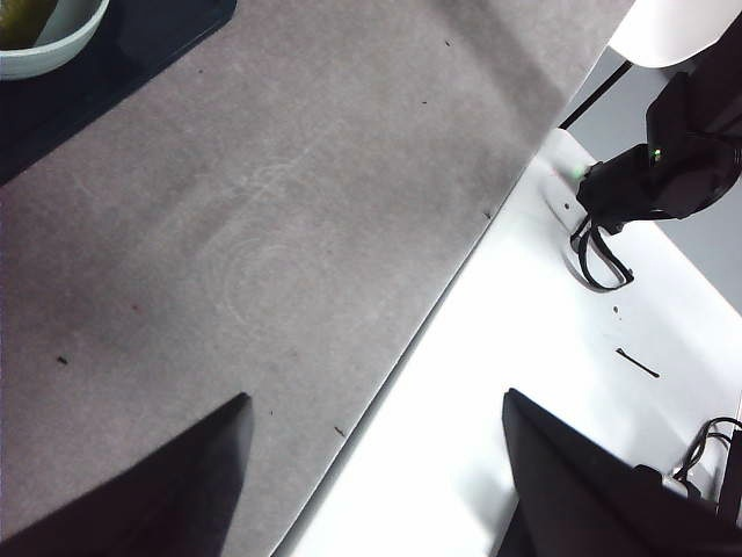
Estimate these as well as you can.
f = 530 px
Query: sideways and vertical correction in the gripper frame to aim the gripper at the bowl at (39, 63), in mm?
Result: left 171 mm, up 80 mm
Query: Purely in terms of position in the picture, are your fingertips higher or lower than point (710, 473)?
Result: higher
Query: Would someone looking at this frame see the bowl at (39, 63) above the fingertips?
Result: yes
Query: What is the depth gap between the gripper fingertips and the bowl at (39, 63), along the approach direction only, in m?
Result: 0.180 m
